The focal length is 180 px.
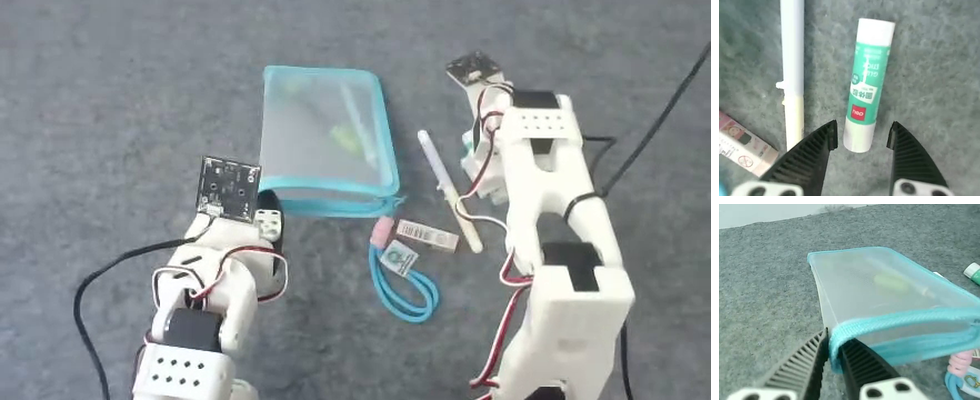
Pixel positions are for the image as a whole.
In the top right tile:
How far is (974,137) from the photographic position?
0.14 m

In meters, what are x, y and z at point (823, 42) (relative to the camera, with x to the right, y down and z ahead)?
(-0.019, -0.035, 0.117)

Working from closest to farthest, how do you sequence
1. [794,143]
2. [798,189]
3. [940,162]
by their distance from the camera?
[798,189] → [794,143] → [940,162]

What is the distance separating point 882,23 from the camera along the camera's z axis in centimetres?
9.7

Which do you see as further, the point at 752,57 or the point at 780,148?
the point at 780,148

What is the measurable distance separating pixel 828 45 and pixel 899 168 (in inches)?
3.26

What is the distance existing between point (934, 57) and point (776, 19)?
0.339 feet

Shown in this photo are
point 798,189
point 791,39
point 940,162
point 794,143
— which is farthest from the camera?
point 940,162

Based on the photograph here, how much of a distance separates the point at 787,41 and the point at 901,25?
0.07 meters

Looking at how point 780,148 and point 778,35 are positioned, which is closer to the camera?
point 778,35

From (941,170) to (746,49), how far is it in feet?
0.56

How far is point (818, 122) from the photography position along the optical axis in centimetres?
13.6

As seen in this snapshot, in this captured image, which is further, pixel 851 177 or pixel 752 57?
pixel 851 177

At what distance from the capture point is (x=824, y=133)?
0.375ft

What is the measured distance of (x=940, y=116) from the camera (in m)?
0.14

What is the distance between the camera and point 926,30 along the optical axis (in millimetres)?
117

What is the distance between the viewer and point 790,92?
0.12 meters

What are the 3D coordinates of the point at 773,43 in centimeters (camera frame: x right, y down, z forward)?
(-5.0, -3.5, 11.6)

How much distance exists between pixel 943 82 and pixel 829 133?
8.5 centimetres

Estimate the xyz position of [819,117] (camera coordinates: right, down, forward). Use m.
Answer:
(-0.025, 0.014, 0.135)

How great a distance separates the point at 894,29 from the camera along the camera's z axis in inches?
4.56

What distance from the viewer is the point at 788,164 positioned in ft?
0.29

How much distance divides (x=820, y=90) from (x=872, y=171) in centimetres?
8.1
